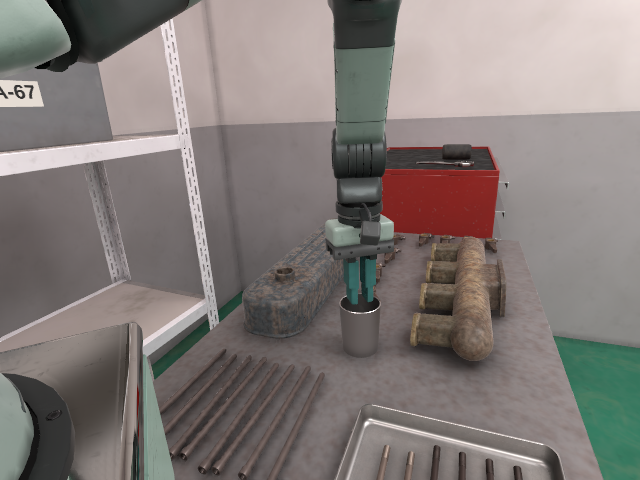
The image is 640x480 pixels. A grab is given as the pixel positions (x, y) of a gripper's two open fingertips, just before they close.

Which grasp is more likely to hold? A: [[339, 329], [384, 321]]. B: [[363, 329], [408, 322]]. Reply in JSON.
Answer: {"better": "A", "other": "finger_hits_object"}

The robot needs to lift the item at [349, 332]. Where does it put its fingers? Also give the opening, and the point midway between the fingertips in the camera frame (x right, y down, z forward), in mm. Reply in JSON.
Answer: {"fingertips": [[336, 325], [384, 325]], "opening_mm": 77, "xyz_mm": [66, 138, 605]}

